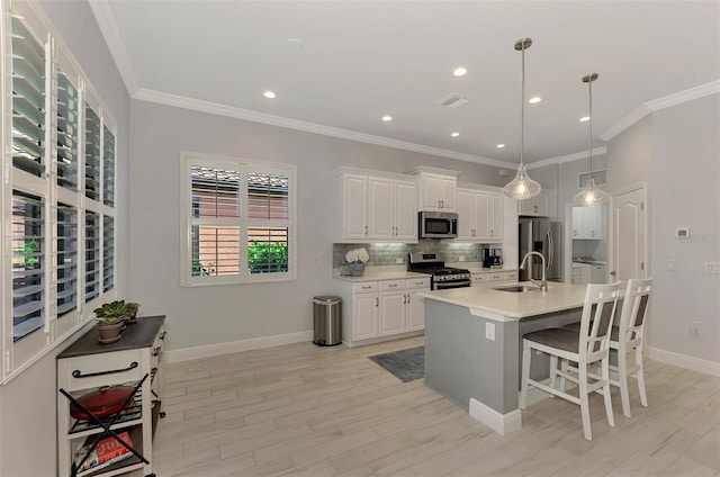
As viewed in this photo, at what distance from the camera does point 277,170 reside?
4.26 metres

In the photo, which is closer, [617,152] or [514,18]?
[514,18]

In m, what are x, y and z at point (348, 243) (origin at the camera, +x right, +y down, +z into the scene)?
(-0.17, 0.07, 4.62)

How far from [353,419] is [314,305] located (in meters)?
2.01

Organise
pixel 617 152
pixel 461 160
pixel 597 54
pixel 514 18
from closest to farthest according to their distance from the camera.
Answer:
pixel 514 18 < pixel 597 54 < pixel 617 152 < pixel 461 160

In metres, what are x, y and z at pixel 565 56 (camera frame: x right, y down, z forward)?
(1.76, -1.56, 2.76)

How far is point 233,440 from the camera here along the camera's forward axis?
89.0 inches

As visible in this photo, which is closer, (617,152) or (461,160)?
(617,152)

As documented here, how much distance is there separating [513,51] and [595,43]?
1.99ft

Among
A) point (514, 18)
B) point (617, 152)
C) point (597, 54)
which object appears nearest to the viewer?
point (514, 18)

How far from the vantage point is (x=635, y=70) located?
2.99 m

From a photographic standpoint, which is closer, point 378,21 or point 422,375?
point 378,21

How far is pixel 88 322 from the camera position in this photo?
2.05 metres

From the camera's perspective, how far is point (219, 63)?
9.59 feet

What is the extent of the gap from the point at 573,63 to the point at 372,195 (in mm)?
2608

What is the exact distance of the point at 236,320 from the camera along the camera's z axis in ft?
13.1

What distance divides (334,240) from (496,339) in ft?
8.80

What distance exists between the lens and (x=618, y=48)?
2643 millimetres

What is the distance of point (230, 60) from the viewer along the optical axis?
9.41 feet

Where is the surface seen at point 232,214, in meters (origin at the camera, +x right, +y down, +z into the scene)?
(-1.59, -0.30, 4.00)

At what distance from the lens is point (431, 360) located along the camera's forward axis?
3018mm

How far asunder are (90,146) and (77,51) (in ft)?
1.82

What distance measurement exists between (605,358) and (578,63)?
8.22 ft
